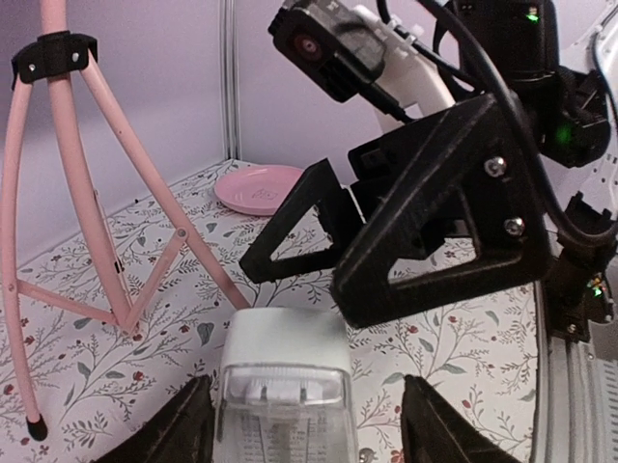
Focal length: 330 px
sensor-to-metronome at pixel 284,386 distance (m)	0.083
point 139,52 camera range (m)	0.527
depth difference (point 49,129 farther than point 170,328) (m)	0.083
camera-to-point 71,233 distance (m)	0.507
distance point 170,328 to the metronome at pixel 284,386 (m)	0.302
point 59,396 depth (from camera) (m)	0.236
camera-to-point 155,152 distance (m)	0.644
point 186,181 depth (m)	0.687
